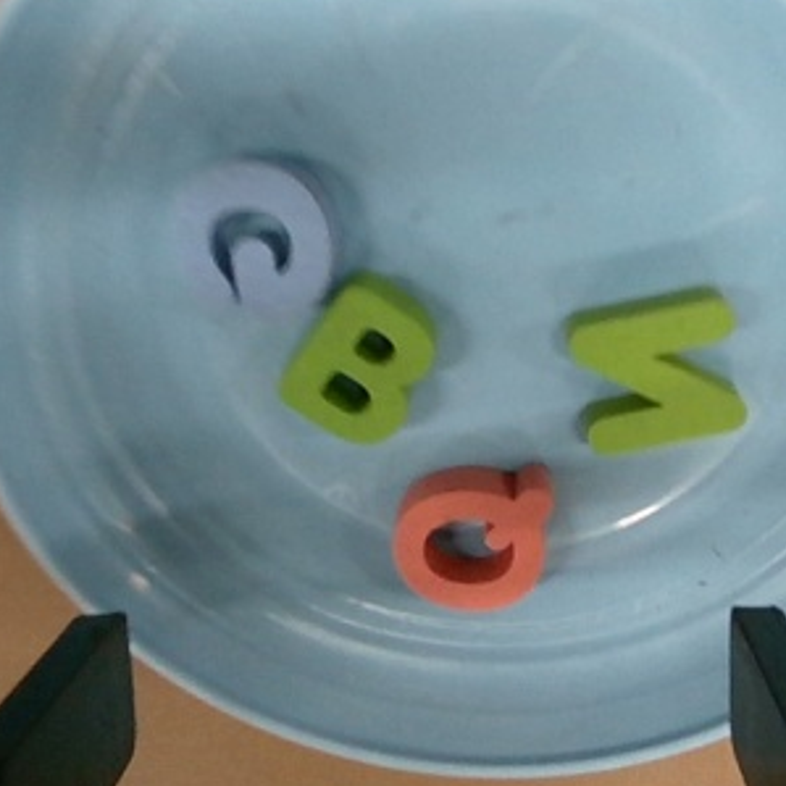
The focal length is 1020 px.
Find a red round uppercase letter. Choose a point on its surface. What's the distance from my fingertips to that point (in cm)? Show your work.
Where the fingertips would meet: pixel (430, 629), depth ≈ 16.4 cm
Red round uppercase letter: pixel (471, 492), depth ≈ 20.6 cm
Ahead = object depth − fingertip depth = 20.6 − 16.4 = 4.2 cm
Right of the fingertips ≈ 0.6 cm
Down from the fingertips ≈ -1.3 cm
Total distance = √(ahead² + right² + down²) = √(4.2² + 0.6² + (-1.3)²) = 4.4 cm
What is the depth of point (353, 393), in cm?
20.4
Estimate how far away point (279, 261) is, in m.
0.192
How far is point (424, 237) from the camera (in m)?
0.195
